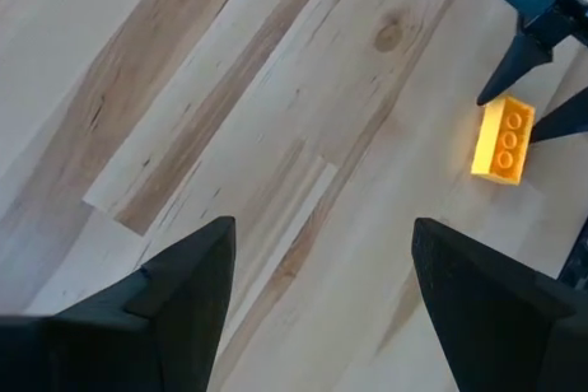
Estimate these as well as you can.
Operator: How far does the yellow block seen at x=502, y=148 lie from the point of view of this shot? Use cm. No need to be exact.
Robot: Approximately 32 centimeters.
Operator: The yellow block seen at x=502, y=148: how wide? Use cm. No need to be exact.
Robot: Approximately 4 centimeters.
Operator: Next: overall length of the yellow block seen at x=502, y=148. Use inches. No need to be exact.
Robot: Approximately 3 inches.
